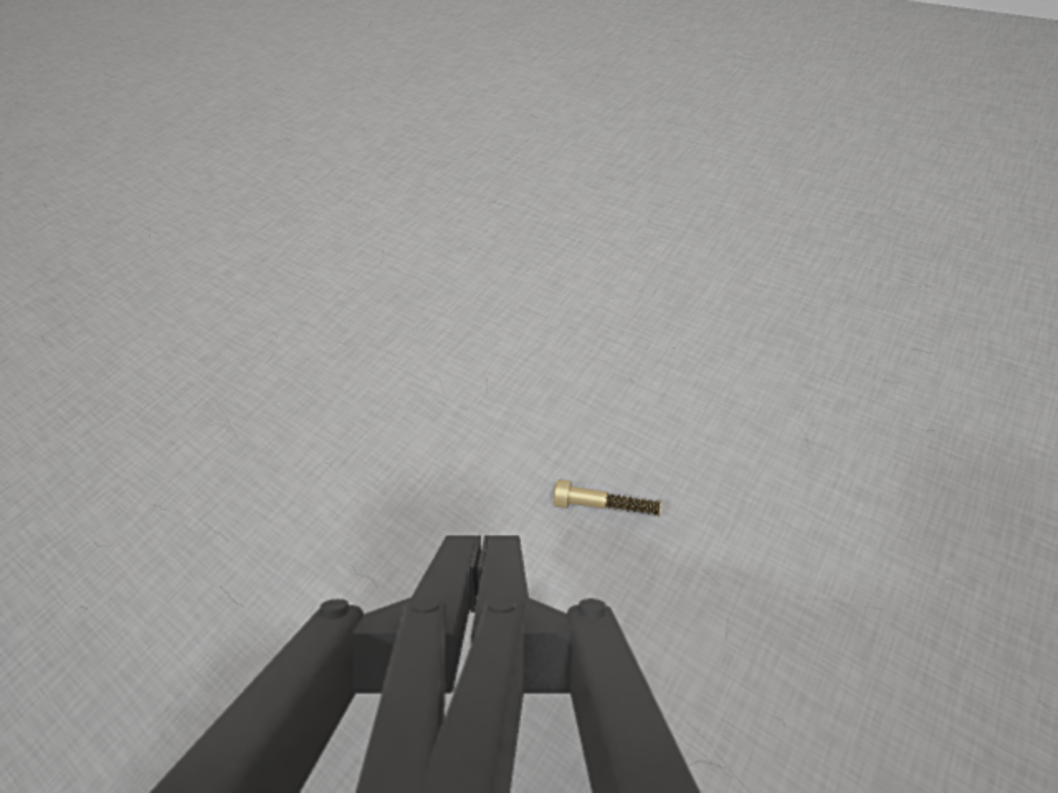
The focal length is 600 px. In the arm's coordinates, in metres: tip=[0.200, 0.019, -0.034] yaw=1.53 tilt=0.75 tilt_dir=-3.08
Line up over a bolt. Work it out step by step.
Bolt: at (600, 499)
Spot straight below the gripper: (505, 615)
Offset right in the picture ~ 0.032 m
Offset up in the picture ~ 0.033 m
Picture right, in the arm's axes = (cos(yaw), sin(yaw)) = (cos(1.53), sin(1.53)) = (0.041, 0.999)
Picture up, in the arm's axes = (-sin(yaw), cos(yaw)) = (-0.999, 0.041)
Move = offset right * picture right + offset up * picture up = 0.032 * (0.041, 0.999) + 0.033 * (-0.999, 0.041) = (-0.032, 0.033) m
Goal = tip + move = (0.200, 0.019) + (-0.032, 0.033) = (0.168, 0.052) m
Length of the move = sqrt((-0.032)**2 + 0.033**2) = 0.046 m
Lined up already (within 0.02 m)? 0.046 >= 0.02, so no
